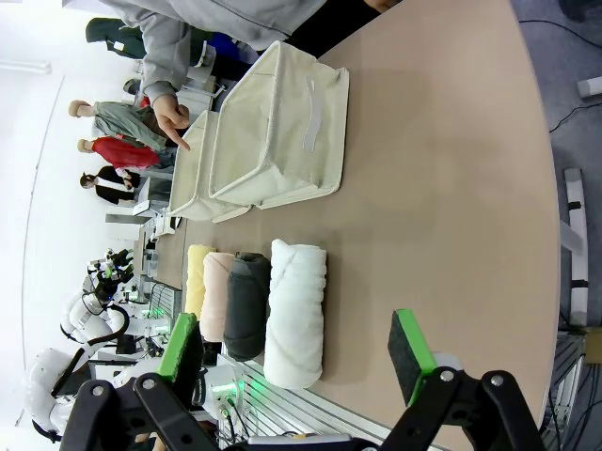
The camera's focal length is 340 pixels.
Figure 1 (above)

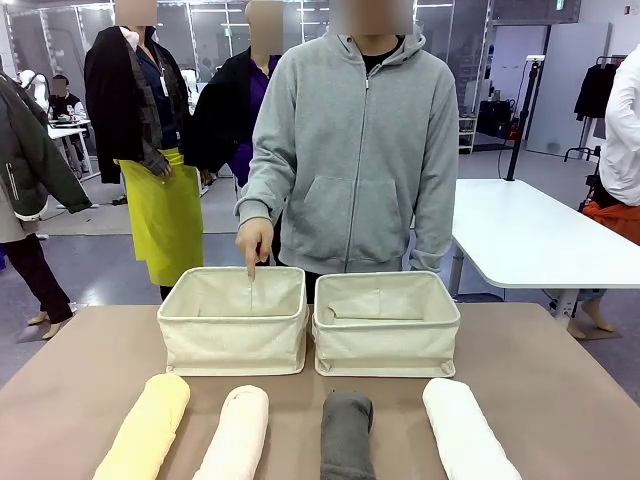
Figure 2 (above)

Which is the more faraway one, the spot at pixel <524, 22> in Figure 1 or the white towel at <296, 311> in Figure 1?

The spot at pixel <524, 22> in Figure 1

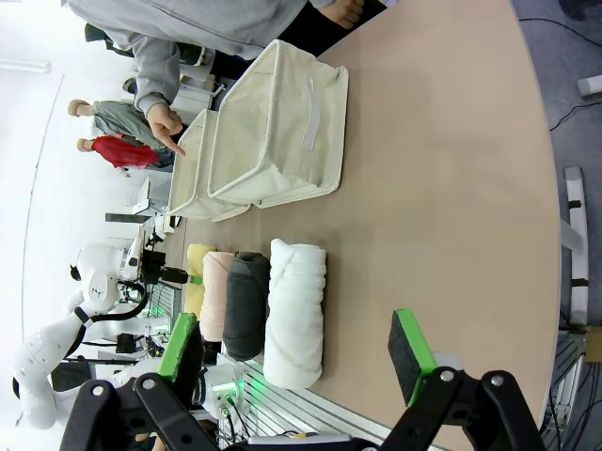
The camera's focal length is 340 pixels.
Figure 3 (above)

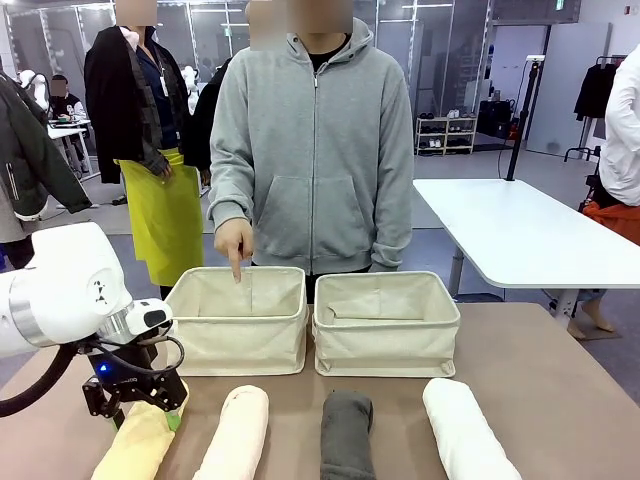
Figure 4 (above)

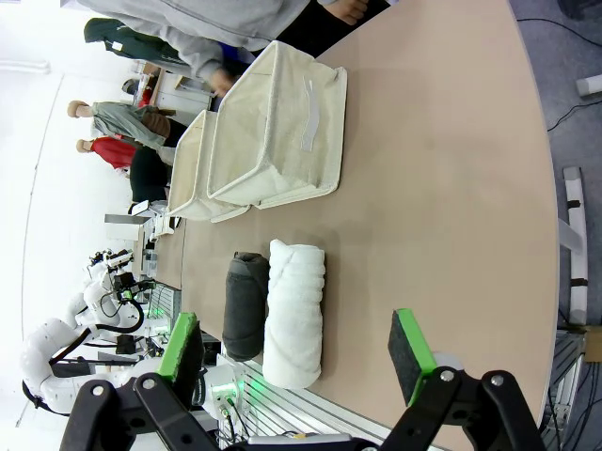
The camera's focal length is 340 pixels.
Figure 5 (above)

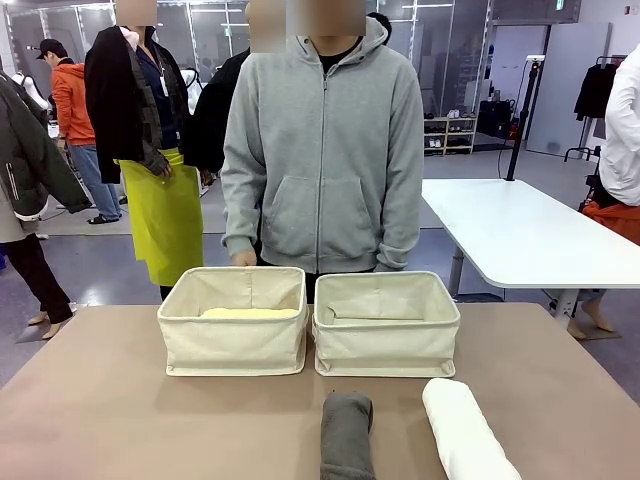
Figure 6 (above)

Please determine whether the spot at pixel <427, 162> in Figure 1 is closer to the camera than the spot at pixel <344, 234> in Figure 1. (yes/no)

Yes

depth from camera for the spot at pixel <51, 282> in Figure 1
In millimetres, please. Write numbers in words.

Three thousand six hundred ninety-seven millimetres

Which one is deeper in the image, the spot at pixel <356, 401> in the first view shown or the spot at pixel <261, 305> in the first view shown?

The spot at pixel <261, 305> in the first view shown

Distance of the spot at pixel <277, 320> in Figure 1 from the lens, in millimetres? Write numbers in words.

Four hundred seventy millimetres

